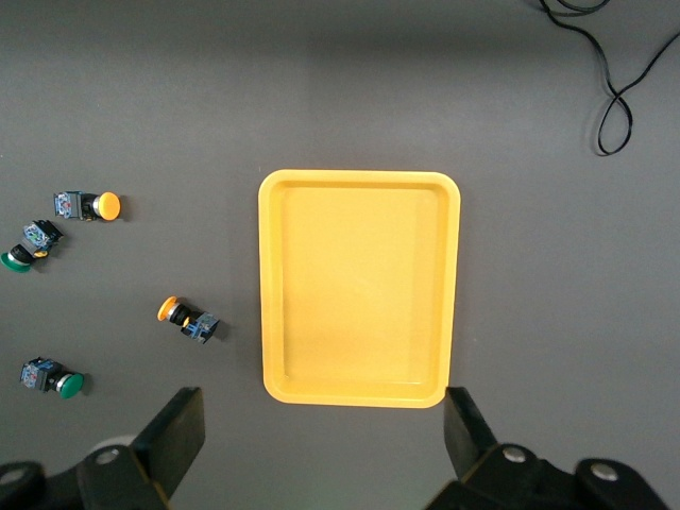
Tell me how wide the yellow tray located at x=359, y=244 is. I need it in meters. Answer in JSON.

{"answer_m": 0.264}

